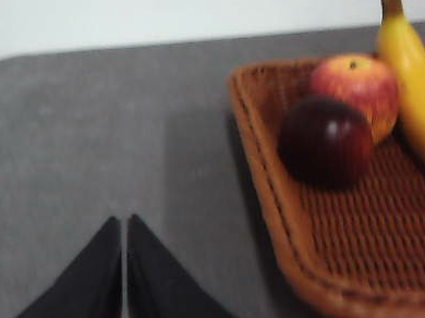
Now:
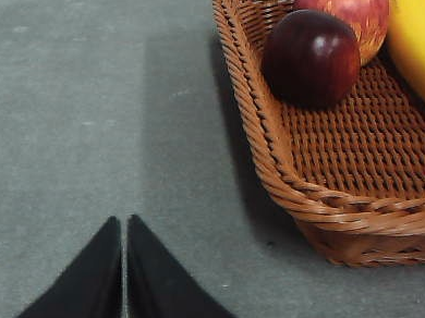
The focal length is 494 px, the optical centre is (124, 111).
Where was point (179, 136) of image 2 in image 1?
[201, 218]
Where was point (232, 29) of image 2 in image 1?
[248, 115]
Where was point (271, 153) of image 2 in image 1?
[290, 244]
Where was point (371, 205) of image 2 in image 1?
[388, 298]
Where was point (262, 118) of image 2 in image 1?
[279, 207]
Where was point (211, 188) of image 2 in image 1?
[235, 273]
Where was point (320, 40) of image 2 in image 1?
[333, 126]
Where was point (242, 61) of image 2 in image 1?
[258, 147]
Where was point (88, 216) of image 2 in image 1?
hidden
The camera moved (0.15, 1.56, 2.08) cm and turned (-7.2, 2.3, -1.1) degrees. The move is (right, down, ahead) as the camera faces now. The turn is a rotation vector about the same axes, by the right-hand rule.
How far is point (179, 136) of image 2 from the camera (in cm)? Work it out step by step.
Match in image 1: (201, 218)
Lens distortion: small
With the camera's turn undone = (201, 218) rotated by (7.2, -2.3, 1.1) degrees = (178, 155)
Parallax in y = 155 - 136 = 19 px
Pixels from centre = 155 - 111 = 44 px
Depth = (focal length * move down - pixels from centre * move ahead) / parallax = (494 * 1.56 - 44 * 2.08) / 19 = (770.64 - 91.52) / 19 = 679.12 / 19 = 35.7 cm
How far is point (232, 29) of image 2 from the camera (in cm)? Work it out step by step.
Match in image 1: (248, 115)
Lens distortion: small
With the camera's turn undone = (248, 115) rotated by (7.2, -2.3, 1.1) degrees = (228, 55)
Parallax in y = 55 - 29 = 26 px
Pixels from centre = 55 - 111 = -56 px
Depth = (focal length * move down - pixels from centre * move ahead) / parallax = (494 * 1.56 - (-56) * 2.08) / 26 = (770.64 - (-116.48)) / 26 = 887.12 / 26 = 34.1 cm
